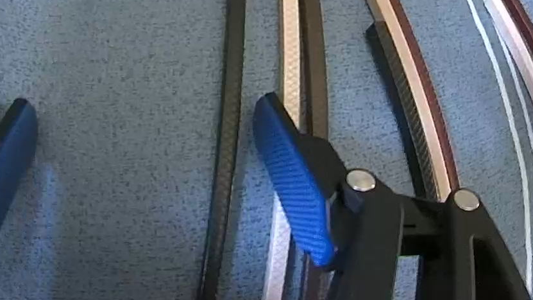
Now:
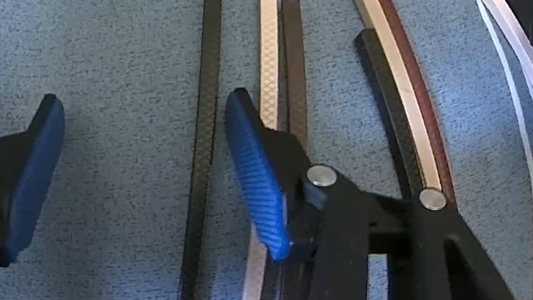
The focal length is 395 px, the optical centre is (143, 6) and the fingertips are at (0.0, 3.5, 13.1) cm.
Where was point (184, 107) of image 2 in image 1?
[208, 80]
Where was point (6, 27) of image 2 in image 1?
out of view
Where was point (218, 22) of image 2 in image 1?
[242, 2]
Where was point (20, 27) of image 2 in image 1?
out of view
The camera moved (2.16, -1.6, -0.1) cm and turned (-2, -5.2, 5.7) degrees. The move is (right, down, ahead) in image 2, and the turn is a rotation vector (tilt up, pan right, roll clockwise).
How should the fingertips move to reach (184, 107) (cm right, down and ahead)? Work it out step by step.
Match in image 1: (208, 80)
Lens distortion: small
Corrected for the turn = (208, 80) rotated by (2, 5.2, -5.7) degrees = (251, 58)
Parallax in x = 251 - 184 = 67 px
Pixels from centre = 251 - 143 = 108 px
Depth = (focal length × move right - pixels from centre × move ahead) / parallax = (395 × 2.16 - 108 × (-0.1)) / 67 = (853.2 - (-10.8)) / 67 = 864 / 67 = 12.9 cm
Right of the camera = (x - centre x) × depth / focal length = (184 - 143) × 12.9 / 395 = 1.3 cm
Down from the camera = (y - centre y) × depth / focal length = (107 - 6) × 12.9 / 395 = 3.3 cm
Offset = (right, down, depth) - fingertips = (1.3, 3.3, 12.9) - (0.0, 3.5, 13.1) = (1.3, -0.2, -0.2) cm
Between the fingers? yes
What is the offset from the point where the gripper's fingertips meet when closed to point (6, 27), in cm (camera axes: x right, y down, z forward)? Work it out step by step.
Match in image 1: out of view, so can't triangulate
Depth ≈ 14.4 cm
Right of the camera ≈ -5.2 cm
Down from the camera ≈ 0.8 cm
Offset = (right, down, depth) - fingertips = (-5.2, 0.8, 14.4) - (0.0, 3.5, 13.1) = (-5.2, -2.7, 1.3) cm
Between the fingers? no
